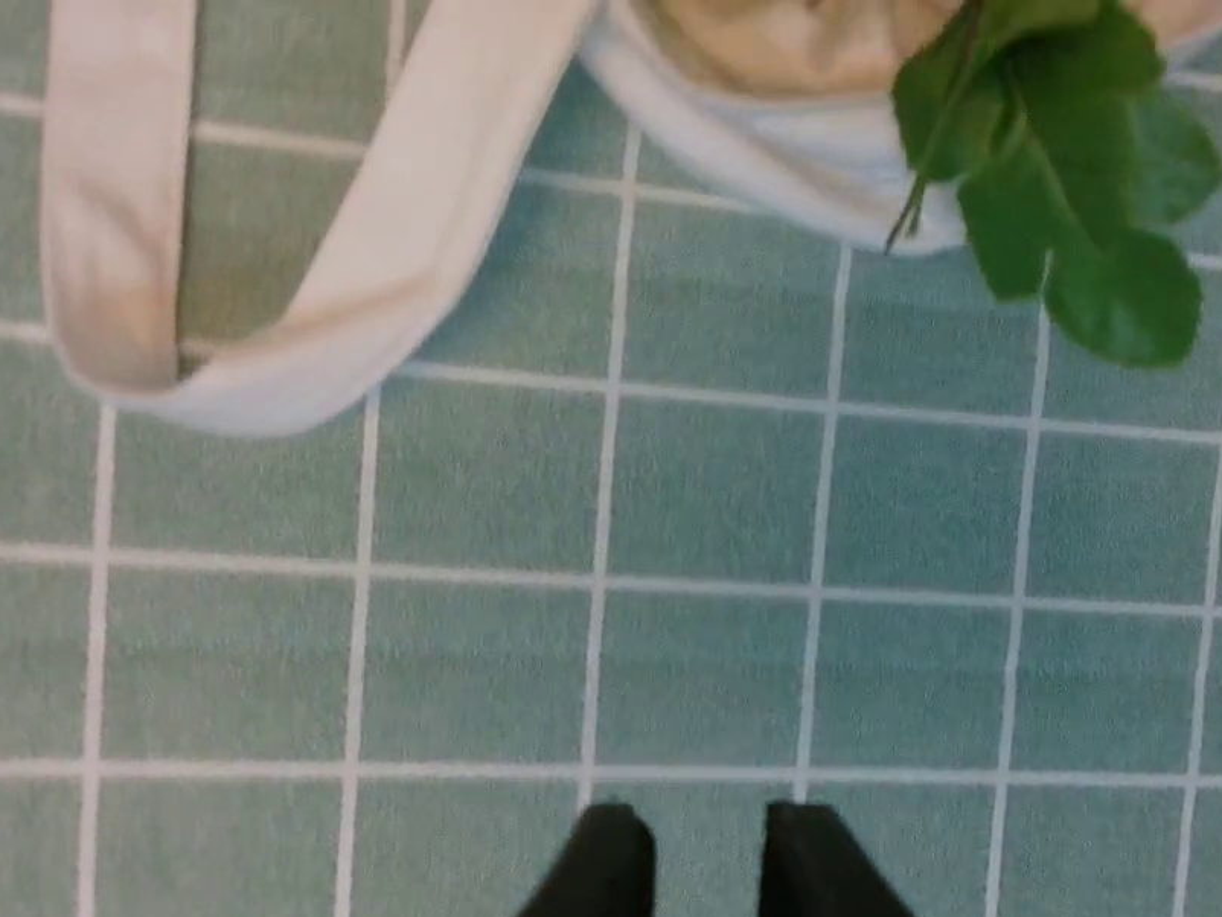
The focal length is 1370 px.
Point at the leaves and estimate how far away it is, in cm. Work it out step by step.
Pixel: (1062, 183)
Opposite edges: (913, 185), (1219, 185)
Span in pixels = 1219 - 913 = 306 px
Physical span ≈ 4.9 cm
Depth = focal length × physical span / span in pixels = 1370 × 4.9 / 306 = 21.9 cm
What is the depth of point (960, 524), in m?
0.300
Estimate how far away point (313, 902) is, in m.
0.271
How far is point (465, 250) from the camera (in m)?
0.230
